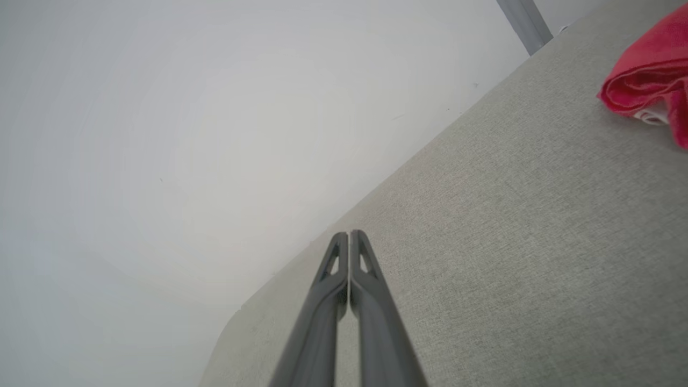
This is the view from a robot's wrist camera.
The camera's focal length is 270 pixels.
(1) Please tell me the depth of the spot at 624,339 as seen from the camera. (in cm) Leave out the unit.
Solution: 13.0
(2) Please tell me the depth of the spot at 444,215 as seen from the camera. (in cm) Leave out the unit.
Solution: 27.6
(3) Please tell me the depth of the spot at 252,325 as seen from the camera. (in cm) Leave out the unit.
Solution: 49.9
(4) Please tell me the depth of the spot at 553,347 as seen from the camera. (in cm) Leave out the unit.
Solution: 15.2
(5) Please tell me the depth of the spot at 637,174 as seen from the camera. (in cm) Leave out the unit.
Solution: 16.6
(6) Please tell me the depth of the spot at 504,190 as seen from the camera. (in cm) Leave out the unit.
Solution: 23.8
